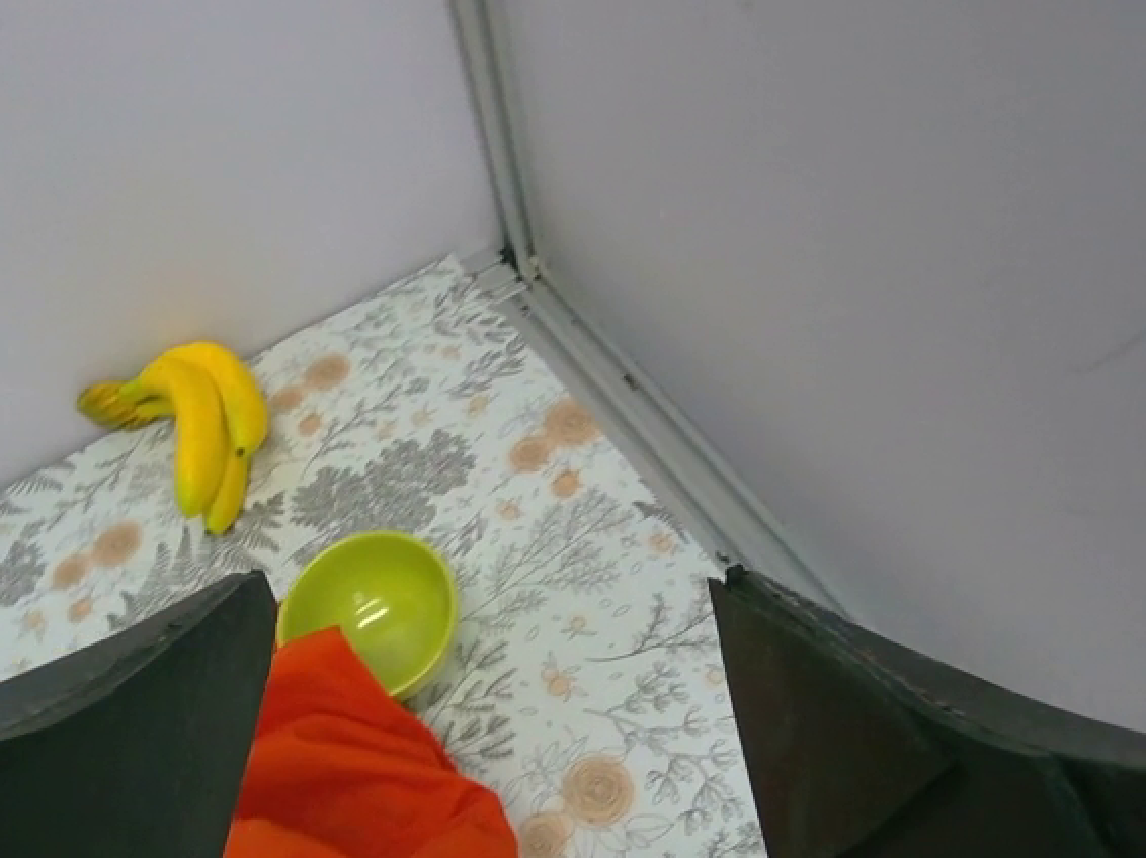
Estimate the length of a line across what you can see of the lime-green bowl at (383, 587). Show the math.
Physical size ≈ 10.3 cm
Opposite edges: (305, 570), (451, 640)
Size in pixels = √((451 − 305)² + (640 − 570)²) = 162 px
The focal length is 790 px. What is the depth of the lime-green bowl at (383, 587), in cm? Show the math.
Depth = focal length × physical size / size in pixels = 790 × 10.3 / 162 = 50.2 cm
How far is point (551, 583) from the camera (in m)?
0.517
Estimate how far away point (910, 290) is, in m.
0.328
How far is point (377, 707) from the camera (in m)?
0.432
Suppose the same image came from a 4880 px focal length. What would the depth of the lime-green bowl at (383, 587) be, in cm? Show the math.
Depth = focal length × physical size / size in pixels = 4880 × 10.3 / 162 = 310.3 cm
